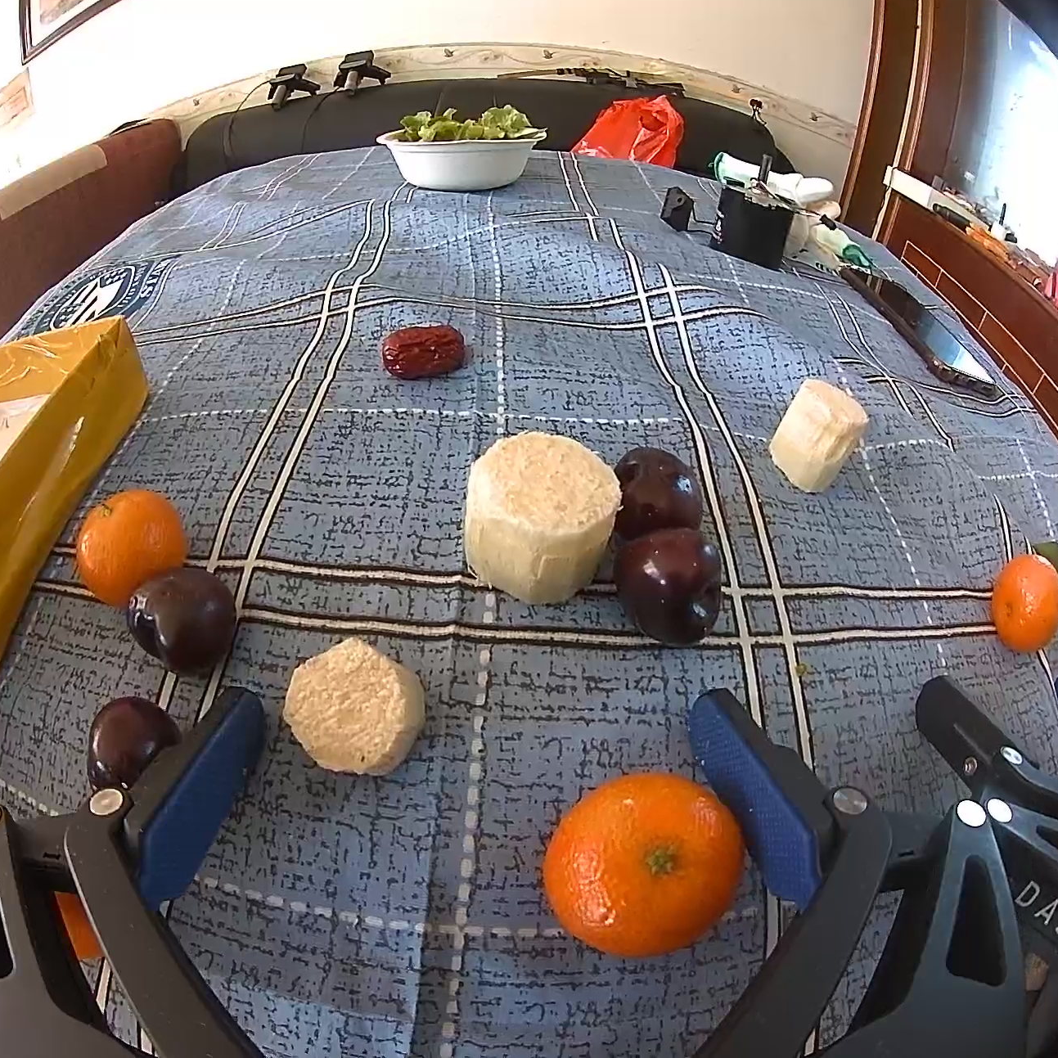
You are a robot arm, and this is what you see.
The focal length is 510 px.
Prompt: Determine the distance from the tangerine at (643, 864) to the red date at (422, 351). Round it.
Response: Around 7 inches, point to point.

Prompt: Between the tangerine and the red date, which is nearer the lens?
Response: The tangerine is closer to the camera.

